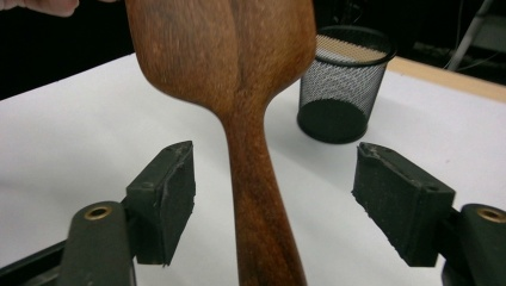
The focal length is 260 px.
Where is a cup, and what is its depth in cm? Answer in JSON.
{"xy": [341, 80], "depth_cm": 23.2}
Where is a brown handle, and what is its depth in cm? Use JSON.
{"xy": [269, 265], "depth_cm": 10.5}
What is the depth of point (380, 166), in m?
0.09
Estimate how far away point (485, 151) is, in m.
0.27
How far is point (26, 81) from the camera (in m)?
0.56
